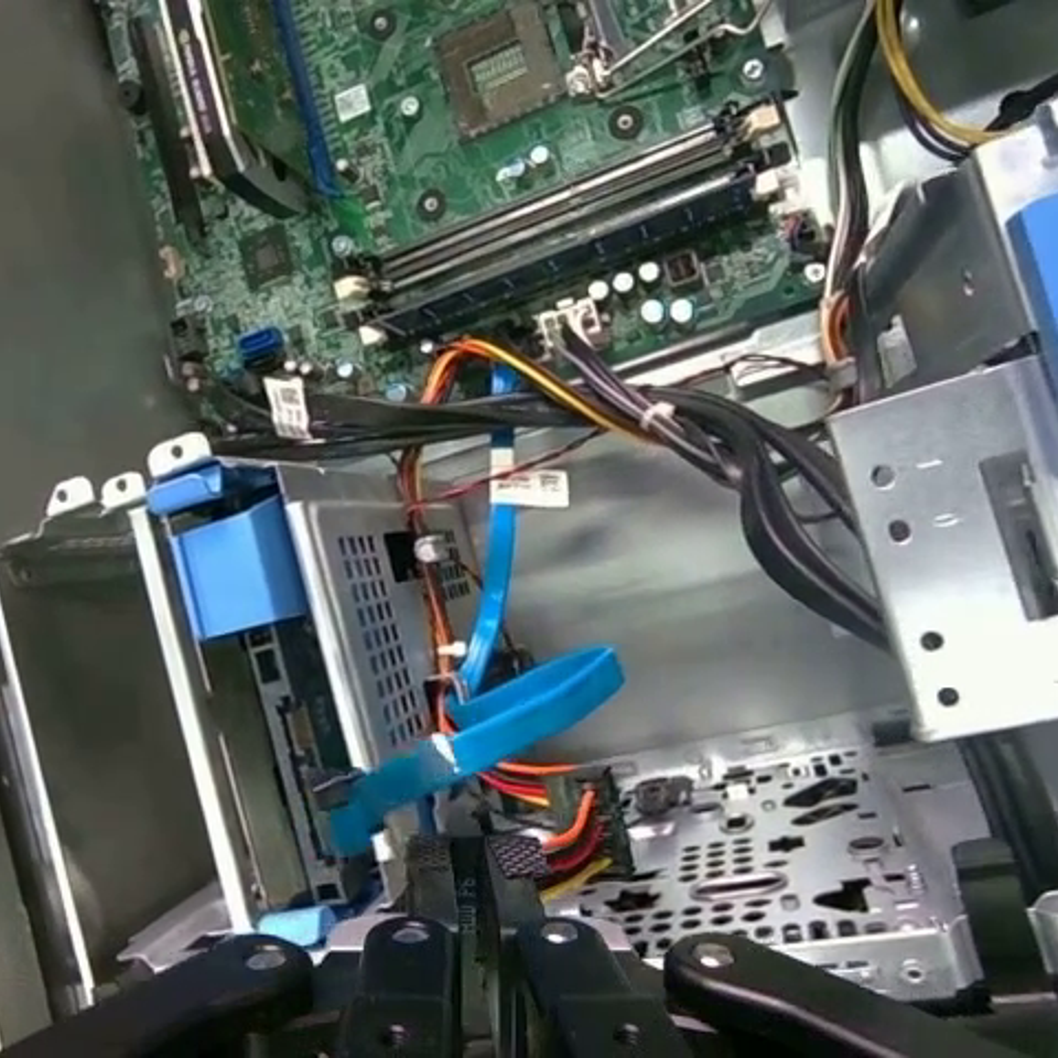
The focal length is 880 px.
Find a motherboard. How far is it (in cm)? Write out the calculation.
Position in the image: (386, 177)
Endpoints: (155, 214), (784, 128)
Span in pixels = √((784 - 155)² + (214 - 128)²) = 635 px
True span ≈ 25.0 cm
Depth = focal length × true span / span in pixels = 880 × 25.0 / 635 = 34.6 cm
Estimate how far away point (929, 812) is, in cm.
21.2
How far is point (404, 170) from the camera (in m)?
0.337
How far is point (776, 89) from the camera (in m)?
0.292
